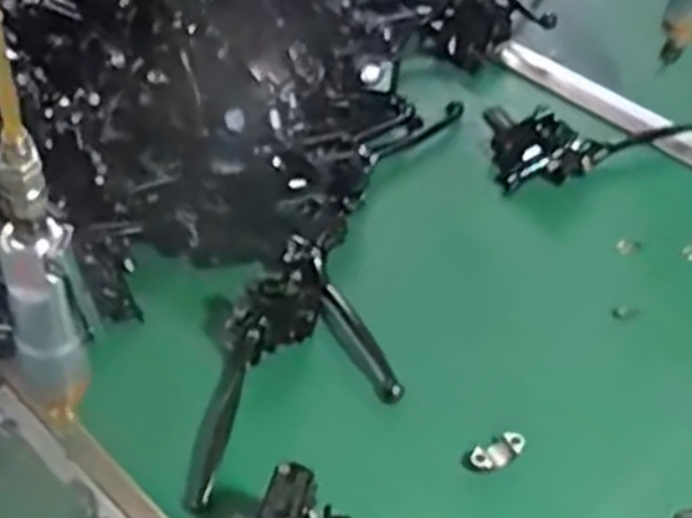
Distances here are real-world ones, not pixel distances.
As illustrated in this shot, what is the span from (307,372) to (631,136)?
412mm

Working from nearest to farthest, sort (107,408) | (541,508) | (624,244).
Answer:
(541,508) < (107,408) < (624,244)

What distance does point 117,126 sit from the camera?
0.911 meters

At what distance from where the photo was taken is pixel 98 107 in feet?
2.956

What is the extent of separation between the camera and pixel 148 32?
1029 millimetres

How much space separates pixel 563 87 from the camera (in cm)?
104.7

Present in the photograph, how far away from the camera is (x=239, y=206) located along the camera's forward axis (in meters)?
0.881

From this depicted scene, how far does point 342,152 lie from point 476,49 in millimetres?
269

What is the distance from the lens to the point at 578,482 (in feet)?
2.504

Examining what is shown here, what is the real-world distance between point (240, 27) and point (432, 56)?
0.722 ft

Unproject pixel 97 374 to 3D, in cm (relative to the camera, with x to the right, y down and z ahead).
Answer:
(-22.4, 10.4, 82.7)

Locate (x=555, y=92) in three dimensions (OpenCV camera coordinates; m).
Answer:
(0.221, -0.178, 1.047)

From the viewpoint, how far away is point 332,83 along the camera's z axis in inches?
39.00

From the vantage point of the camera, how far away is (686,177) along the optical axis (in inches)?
37.76

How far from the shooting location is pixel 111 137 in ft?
2.990

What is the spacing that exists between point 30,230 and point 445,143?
586mm

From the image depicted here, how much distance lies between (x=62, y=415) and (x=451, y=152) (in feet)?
1.712

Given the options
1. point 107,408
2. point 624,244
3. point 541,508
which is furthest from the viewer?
point 624,244

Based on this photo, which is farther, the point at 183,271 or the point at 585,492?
the point at 183,271

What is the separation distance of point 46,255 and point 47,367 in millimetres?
96

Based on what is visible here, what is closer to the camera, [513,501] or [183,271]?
[513,501]

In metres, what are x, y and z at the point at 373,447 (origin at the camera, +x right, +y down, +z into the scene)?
(0.021, 0.157, 0.790)

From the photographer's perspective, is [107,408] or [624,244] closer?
[107,408]
